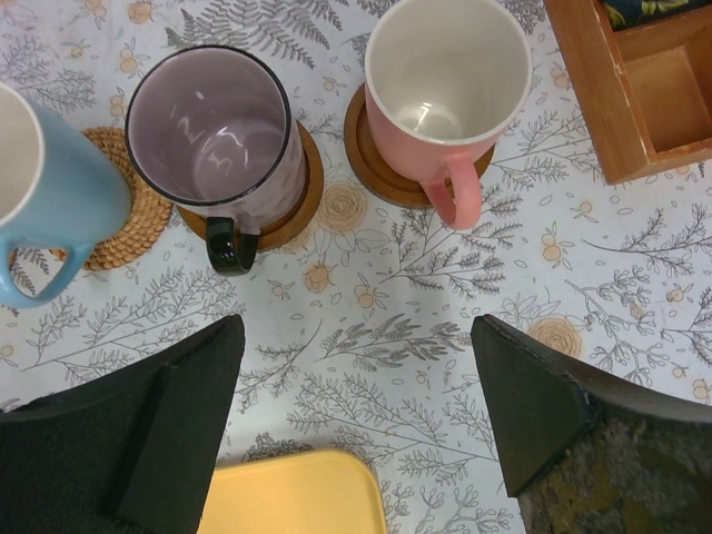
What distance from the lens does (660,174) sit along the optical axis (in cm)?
31.7

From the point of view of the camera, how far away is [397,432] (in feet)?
0.998

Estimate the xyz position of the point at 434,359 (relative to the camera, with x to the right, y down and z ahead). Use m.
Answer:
(0.053, 0.062, 0.308)

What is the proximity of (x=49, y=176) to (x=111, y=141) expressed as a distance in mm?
117

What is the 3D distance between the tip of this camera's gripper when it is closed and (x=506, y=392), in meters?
0.053

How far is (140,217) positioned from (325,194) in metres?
0.136

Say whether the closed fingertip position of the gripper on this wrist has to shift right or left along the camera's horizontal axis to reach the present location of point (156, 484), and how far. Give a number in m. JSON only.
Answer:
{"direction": "left", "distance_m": 0.041}

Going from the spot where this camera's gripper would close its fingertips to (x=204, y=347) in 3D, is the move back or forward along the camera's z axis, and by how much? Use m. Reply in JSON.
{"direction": "back", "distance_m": 0.035}

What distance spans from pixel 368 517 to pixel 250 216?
0.712ft

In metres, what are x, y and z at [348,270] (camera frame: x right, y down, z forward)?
(-0.008, -0.001, 0.315)

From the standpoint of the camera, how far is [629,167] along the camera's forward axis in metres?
0.288

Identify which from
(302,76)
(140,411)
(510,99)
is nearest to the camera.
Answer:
(140,411)

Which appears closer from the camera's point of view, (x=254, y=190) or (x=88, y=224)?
(x=254, y=190)

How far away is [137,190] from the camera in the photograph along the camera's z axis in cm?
31.7

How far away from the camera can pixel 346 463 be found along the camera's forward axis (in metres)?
0.297

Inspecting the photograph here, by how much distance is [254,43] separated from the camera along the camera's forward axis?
1.088 feet

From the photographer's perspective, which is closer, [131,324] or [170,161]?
[170,161]

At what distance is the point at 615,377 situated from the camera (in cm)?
9.0

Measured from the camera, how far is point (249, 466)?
0.295 meters

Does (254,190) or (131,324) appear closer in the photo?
(254,190)

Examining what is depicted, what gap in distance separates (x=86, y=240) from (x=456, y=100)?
262mm

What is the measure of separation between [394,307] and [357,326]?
0.029 meters

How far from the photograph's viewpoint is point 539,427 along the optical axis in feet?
0.319

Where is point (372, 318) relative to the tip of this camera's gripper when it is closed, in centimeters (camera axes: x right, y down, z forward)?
(0.9, 1.5, 16.2)

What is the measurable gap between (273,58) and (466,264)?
213mm

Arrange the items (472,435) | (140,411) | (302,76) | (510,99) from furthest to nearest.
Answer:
(302,76) → (472,435) → (510,99) → (140,411)

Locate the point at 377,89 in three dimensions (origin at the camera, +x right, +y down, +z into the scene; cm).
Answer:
(1.0, -10.1, 23.9)
